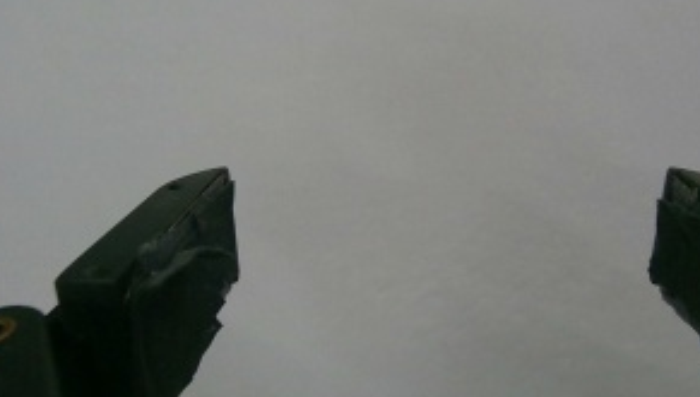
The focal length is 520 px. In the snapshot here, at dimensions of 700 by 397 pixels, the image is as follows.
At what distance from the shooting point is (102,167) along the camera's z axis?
0.218 meters

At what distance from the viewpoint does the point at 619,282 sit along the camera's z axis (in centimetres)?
15.0

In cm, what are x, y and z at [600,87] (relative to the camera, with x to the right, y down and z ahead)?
(8.8, -3.9, 17.5)

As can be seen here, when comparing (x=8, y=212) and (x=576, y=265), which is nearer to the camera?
(x=576, y=265)

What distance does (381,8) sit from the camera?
0.705ft

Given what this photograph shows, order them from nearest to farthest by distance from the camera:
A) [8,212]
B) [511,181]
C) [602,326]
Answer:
[602,326], [511,181], [8,212]

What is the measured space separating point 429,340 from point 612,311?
5.4 centimetres

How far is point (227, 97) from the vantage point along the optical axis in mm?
216

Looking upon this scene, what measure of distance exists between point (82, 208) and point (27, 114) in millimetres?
62

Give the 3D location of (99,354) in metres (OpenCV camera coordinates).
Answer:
(-0.031, 0.019, 0.069)

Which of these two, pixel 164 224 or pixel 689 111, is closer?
pixel 164 224

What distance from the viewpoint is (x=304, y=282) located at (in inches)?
6.94

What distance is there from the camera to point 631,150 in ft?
0.539

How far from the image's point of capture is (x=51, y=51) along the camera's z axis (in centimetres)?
25.2

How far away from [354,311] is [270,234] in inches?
1.64

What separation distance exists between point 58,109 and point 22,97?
2.3 centimetres

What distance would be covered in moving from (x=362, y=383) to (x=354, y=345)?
11 millimetres

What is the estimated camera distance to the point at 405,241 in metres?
0.173

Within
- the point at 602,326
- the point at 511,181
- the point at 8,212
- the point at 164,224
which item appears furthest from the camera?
the point at 8,212

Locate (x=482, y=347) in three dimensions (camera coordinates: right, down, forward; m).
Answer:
(0.039, 0.044, 0.154)

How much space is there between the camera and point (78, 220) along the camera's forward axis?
210mm

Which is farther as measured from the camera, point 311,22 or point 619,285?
point 311,22
